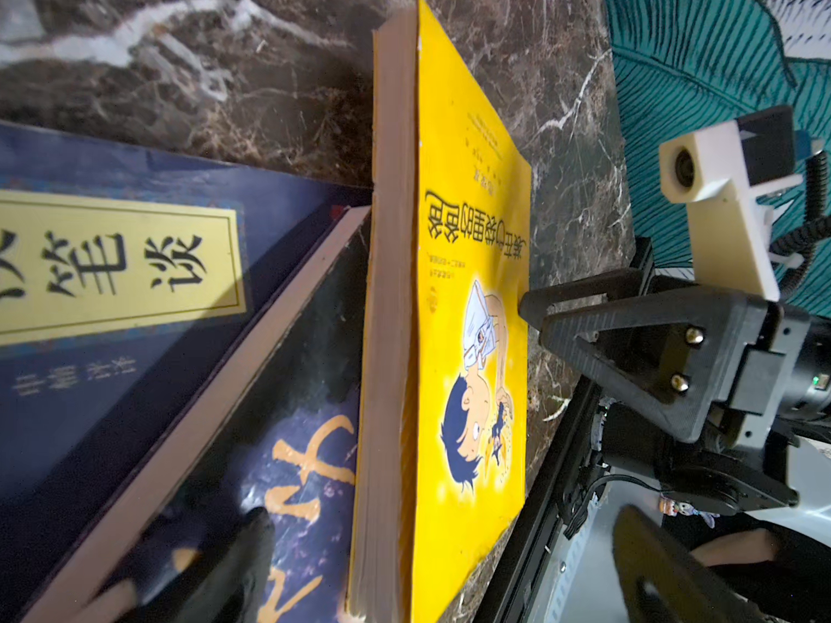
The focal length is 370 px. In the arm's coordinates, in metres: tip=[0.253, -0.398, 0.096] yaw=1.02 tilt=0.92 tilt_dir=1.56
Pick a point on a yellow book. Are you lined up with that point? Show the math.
Yellow book: pixel (445, 337)
Where the gripper would land, going straight down: (340, 477)
Error right in the picture ≈ 0.040 m
Error up in the picture ≈ 0.041 m
Picture right, in the arm's axes = (cos(yaw), sin(yaw)) = (cos(1.02), sin(1.02)) = (0.523, 0.852)
Picture up, in the arm's axes = (-sin(yaw), cos(yaw)) = (-0.852, 0.523)
Move = error right × picture right + error up × picture up = 0.040 × (0.523, 0.852) + 0.041 × (-0.852, 0.523) = (-0.014, 0.056) m
Target = tip + move = (0.253, -0.398) + (-0.014, 0.056) = (0.239, -0.342) m
Distance to move = √((-0.014)² + 0.056²) = 0.058 m
Lined up (within 0.02 m)? 0.058 ≥ 0.02, so no
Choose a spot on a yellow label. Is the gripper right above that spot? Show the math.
Yellow label: pixel (41, 264)
Where the gripper would land, going straight down: (340, 477)
Error right in the picture ≈ -0.064 m
Error up in the picture ≈ 0.063 m
Picture right, in the arm's axes = (cos(yaw), sin(yaw)) = (cos(1.02), sin(1.02)) = (0.523, 0.852)
Picture up, in the arm's axes = (-sin(yaw), cos(yaw)) = (-0.852, 0.523)
Move = error right × picture right + error up × picture up = -0.064 × (0.523, 0.852) + 0.063 × (-0.852, 0.523) = (-0.087, -0.022) m
Target = tip + move = (0.253, -0.398) + (-0.087, -0.022) = (0.166, -0.420) m
Distance to move = √((-0.087)² + (-0.022)²) = 0.090 m
Lined up (within 0.02 m)? 0.090 ≥ 0.02, so no
